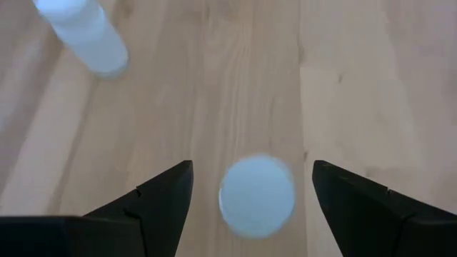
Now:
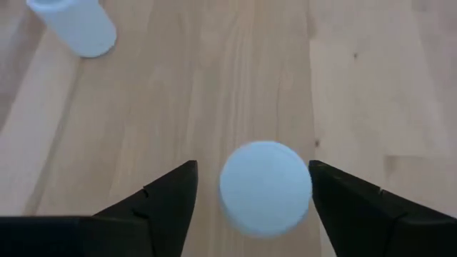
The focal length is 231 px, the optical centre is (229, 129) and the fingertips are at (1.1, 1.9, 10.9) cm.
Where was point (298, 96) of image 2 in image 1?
[289, 115]
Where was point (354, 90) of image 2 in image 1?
[338, 109]
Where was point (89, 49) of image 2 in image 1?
[102, 68]
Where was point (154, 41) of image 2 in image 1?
[162, 64]
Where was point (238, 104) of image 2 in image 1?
[236, 122]
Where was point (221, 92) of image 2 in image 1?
[220, 111]
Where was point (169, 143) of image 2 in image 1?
[174, 155]
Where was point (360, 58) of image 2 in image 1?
[344, 81]
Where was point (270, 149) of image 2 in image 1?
[263, 161]
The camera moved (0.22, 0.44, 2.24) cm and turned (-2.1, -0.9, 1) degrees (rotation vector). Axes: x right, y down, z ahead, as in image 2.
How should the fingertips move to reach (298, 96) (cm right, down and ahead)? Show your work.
Same point in image 1: (289, 115)
Lens distortion: small
Corrected for the turn = (289, 115) rotated by (2.1, 0.9, -1) degrees = (293, 105)
Parallax in y = 105 − 96 = 9 px, too small to triangulate
Estimated depth ≈ 17.4 cm
Right of the camera = (x − centre x) × depth ÷ focal length = (298 − 229) × 17.4 ÷ 231 = 5.2 cm
Down from the camera = (y − centre y) × depth ÷ focal length = (96 − 129) × 17.4 ÷ 231 = -2.5 cm
From the fingertips = (right, down, depth) − fingertips = (5.2, -2.5, 17.4) − (1.1, 1.9, 10.9) = (4.1, -4.4, 6.5) cm
Between the fingers? no
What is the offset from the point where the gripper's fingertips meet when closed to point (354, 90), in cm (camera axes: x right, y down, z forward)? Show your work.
Same point in image 1: (338, 109)
Lens distortion: small
Corrected for the turn = (338, 109) rotated by (2.1, 0.9, -1) degrees = (342, 98)
Parallax in x = 342 − 354 = -12 px
Pixels from centre = 342 − 229 = 113 px
Depth = (focal length × move right − pixels from centre × move ahead) ÷ parallax = (231 × 0.22 − 113 × 2.24) ÷ (-12) = (50.82 − 253.12) ÷ (-12) = -202.3 ÷ (-12) = 16.9 cm
Right of the camera = (x − centre x) × depth ÷ focal length = (354 − 229) × 16.9 ÷ 231 = 9.1 cm
Down from the camera = (y − centre y) × depth ÷ focal length = (90 − 129) × 16.9 ÷ 231 = -2.9 cm
From the fingertips = (right, down, depth) − fingertips = (9.1, -2.9, 16.9) − (1.1, 1.9, 10.9) = (8.0, -4.8, 6.0) cm
Between the fingers? no
